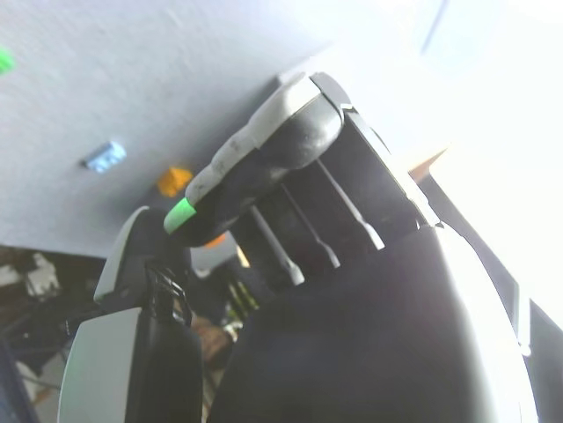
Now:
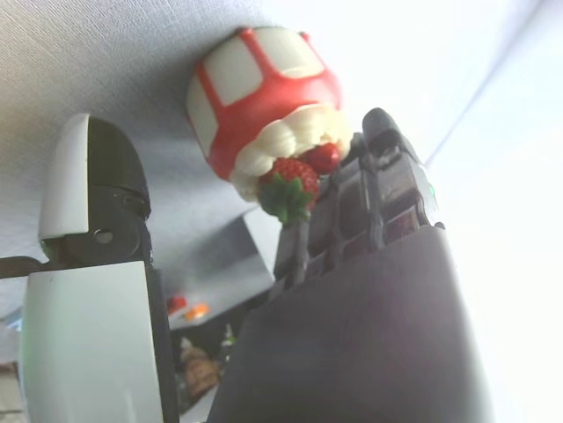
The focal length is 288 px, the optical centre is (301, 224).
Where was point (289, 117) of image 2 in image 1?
out of view
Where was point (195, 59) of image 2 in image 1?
out of view
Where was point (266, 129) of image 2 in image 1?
out of view
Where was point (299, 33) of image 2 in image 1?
out of view
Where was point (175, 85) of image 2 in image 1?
out of view
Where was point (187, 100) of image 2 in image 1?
out of view
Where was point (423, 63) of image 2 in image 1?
out of view
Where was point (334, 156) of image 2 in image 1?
out of view
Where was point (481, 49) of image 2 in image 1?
out of view
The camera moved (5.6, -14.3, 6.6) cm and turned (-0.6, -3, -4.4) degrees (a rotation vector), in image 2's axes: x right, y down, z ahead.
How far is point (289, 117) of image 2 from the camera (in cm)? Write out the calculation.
In image 1: out of view, so can't triangulate
Depth ≈ 10.3 cm
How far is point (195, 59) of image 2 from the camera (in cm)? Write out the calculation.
In image 1: out of view, so can't triangulate
Depth ≈ 11.3 cm
